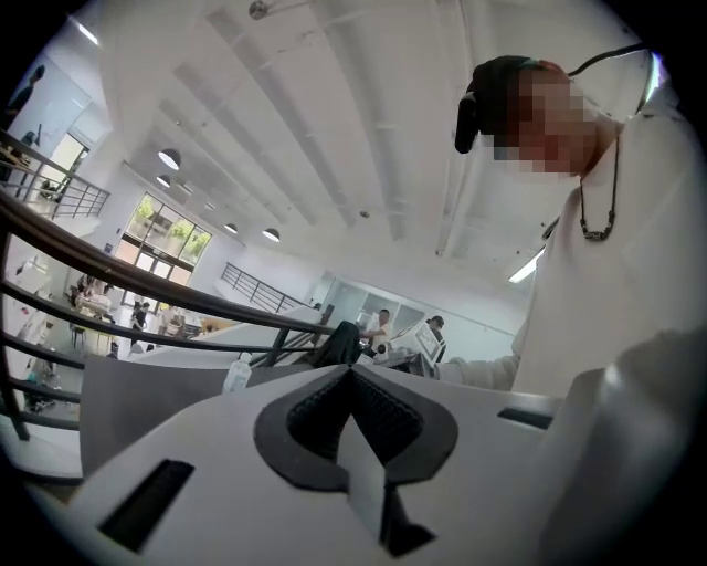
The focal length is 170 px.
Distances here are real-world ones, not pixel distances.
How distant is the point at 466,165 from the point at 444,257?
8.408 feet

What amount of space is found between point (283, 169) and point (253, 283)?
166.31 inches

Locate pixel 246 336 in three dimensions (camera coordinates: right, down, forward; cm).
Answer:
(-169.3, 88.2, 236.3)

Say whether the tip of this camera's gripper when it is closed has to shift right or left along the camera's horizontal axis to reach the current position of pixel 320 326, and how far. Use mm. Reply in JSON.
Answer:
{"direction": "left", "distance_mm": 298}

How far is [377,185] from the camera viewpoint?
9.897ft

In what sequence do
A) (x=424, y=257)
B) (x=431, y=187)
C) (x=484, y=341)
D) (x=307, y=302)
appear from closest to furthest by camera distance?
(x=431, y=187), (x=484, y=341), (x=424, y=257), (x=307, y=302)

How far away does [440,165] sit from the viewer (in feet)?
6.743

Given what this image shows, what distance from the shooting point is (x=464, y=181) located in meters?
1.824

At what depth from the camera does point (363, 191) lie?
347.9 centimetres

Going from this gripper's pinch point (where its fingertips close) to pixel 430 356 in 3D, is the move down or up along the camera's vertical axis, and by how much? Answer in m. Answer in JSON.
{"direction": "down", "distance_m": 0.071}

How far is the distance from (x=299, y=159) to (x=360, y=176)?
4.820 feet

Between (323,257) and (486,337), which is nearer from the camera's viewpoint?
(486,337)

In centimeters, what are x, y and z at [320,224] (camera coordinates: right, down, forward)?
(-111.7, -206.7, 578.4)

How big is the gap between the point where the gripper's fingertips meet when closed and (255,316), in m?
0.905

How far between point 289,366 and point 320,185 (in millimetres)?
4086

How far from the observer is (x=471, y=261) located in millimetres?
3606

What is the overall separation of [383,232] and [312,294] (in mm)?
2905

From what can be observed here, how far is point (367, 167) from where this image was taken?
2784 millimetres

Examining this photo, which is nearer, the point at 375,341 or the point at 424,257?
the point at 375,341

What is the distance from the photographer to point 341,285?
20.854ft

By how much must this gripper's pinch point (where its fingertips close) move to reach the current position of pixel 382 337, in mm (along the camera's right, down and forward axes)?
(665, 1161, 3385)

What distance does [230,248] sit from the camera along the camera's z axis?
6504mm

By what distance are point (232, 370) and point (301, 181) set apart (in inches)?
184.25

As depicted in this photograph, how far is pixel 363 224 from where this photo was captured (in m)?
4.750

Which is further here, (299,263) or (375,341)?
(299,263)

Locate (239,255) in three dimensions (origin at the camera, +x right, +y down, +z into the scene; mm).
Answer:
(-5144, -1198, 6728)

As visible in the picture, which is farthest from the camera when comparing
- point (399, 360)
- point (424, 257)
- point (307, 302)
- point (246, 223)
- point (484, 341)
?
point (246, 223)
